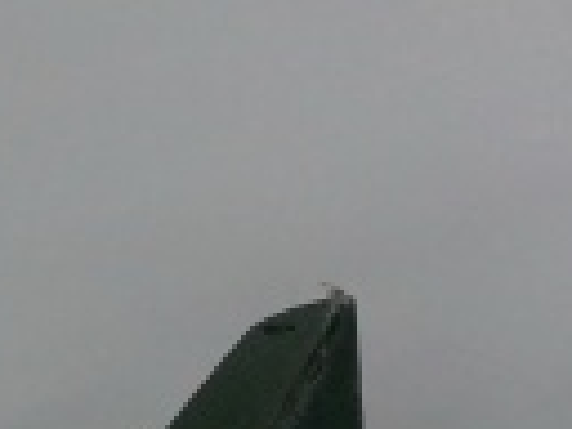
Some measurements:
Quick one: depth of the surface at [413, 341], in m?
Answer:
0.173 m
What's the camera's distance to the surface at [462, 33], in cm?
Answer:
23.2 cm
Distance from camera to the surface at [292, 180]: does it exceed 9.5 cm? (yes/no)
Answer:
yes
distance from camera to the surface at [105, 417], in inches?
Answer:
6.7 in
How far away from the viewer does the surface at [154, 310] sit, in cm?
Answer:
18.4 cm
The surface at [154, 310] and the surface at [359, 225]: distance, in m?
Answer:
0.041 m
